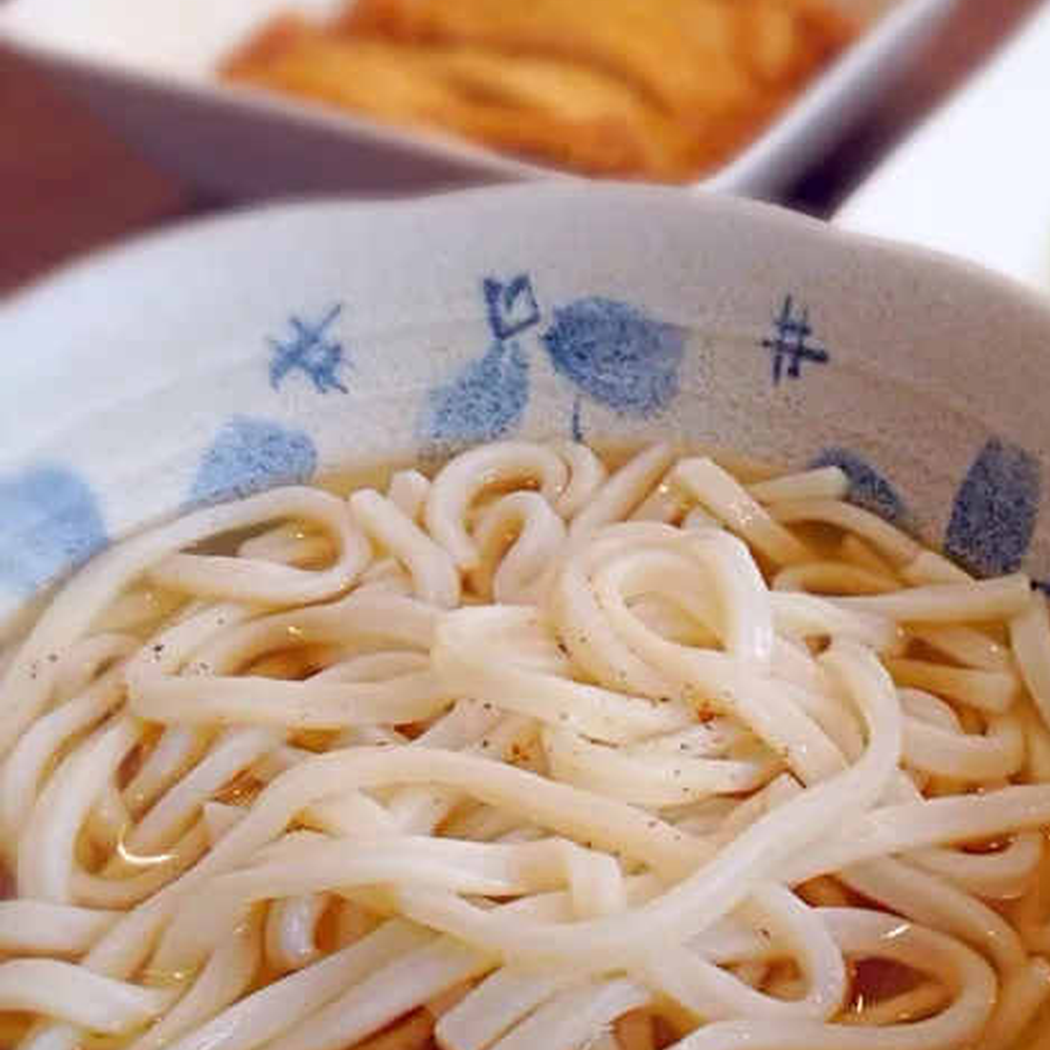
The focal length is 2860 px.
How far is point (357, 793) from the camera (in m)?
0.356
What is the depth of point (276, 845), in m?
0.352
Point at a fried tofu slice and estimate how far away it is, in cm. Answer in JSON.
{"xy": [473, 99], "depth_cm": 48.6}
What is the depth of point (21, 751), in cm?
37.0
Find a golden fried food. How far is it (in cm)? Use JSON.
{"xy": [560, 50], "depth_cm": 49.5}
